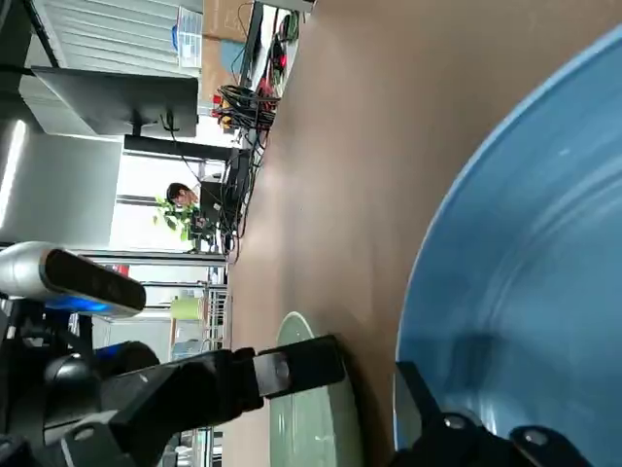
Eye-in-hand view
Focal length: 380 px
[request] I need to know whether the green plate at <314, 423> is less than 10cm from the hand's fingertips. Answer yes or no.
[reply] no
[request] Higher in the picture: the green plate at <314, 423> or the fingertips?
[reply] the fingertips
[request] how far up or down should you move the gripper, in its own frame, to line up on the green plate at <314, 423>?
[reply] down 12.2cm
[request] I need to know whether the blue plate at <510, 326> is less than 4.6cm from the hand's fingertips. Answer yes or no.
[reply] no
